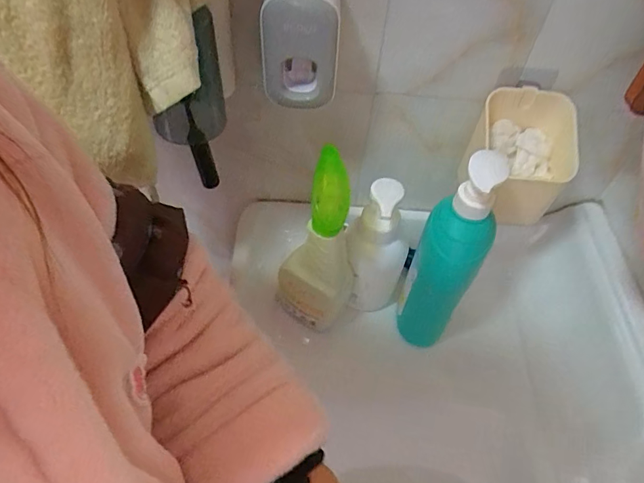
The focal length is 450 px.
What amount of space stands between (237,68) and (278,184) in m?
0.187

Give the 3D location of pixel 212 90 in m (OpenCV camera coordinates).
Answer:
(-0.101, -0.140, 0.420)

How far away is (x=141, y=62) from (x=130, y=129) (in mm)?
56

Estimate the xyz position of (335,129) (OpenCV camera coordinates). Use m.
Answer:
(0.017, -0.138, 0.561)

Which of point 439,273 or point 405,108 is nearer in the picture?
point 439,273

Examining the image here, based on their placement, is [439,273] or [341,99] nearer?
[439,273]

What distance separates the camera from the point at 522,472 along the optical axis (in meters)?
0.526

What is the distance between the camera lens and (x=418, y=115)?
1.769 feet

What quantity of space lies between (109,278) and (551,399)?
0.519m

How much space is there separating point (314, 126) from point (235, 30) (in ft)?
0.496

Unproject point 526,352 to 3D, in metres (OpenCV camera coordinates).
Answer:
(0.260, 0.140, 0.575)

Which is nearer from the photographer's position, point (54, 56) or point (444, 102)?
point (54, 56)

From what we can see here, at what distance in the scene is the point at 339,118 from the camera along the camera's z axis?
548 mm

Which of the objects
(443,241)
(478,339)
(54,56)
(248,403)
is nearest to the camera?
(248,403)

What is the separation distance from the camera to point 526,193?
0.480 meters

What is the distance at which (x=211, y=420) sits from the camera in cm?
27.1

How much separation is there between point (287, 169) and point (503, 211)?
28.1 cm

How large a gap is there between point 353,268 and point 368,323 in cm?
11.2

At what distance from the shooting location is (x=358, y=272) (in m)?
0.546

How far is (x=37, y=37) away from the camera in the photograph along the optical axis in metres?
0.305

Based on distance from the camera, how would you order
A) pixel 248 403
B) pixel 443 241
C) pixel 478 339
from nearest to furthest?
1. pixel 248 403
2. pixel 443 241
3. pixel 478 339

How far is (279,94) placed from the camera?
0.459 m

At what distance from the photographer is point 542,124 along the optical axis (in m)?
0.506
